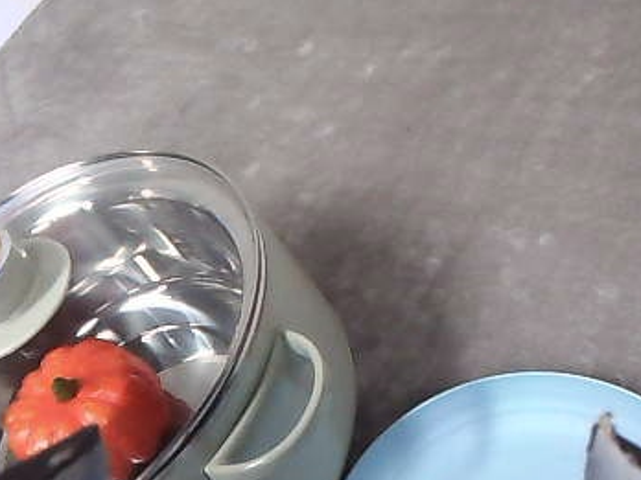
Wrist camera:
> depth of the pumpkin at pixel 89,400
412 mm
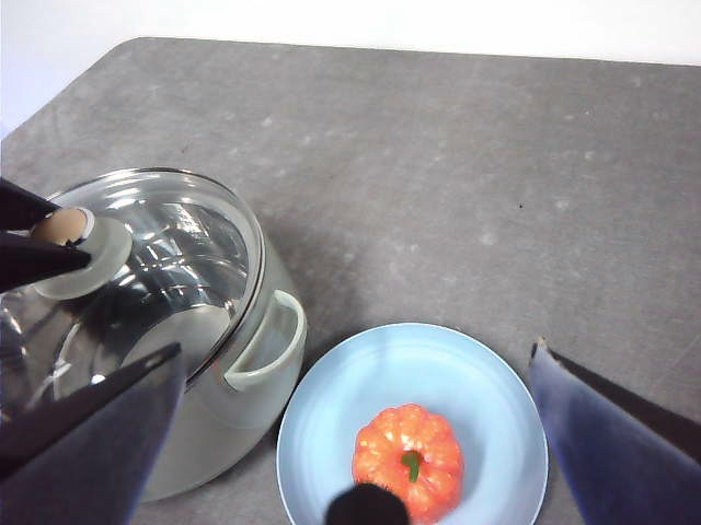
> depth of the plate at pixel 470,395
401 mm
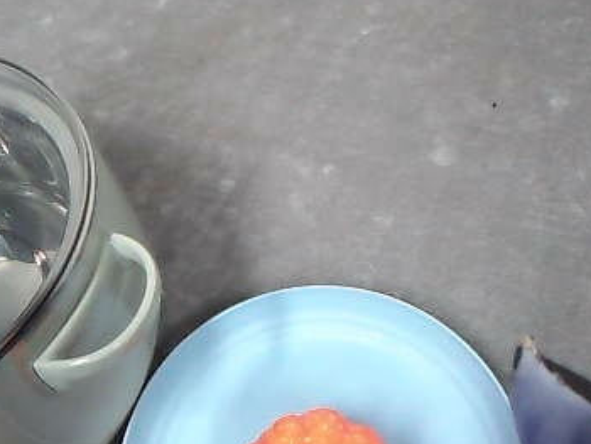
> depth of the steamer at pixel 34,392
317 mm
